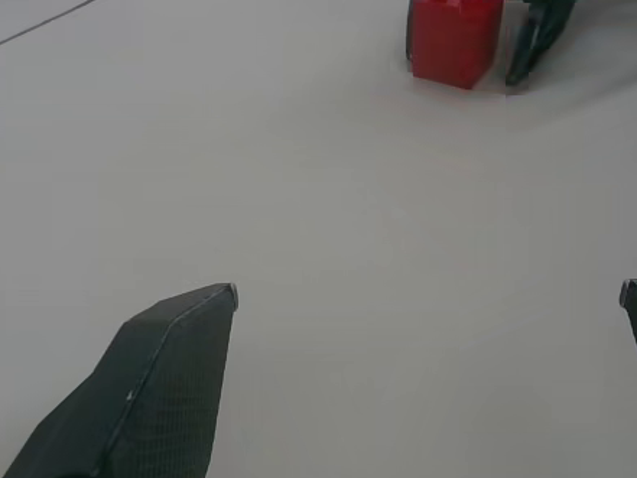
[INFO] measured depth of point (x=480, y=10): 0.240 m
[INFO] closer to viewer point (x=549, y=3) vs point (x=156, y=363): Point (x=156, y=363)
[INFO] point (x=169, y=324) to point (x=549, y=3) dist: 0.240 m
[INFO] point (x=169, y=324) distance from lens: 0.076 m
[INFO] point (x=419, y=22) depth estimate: 0.252 m
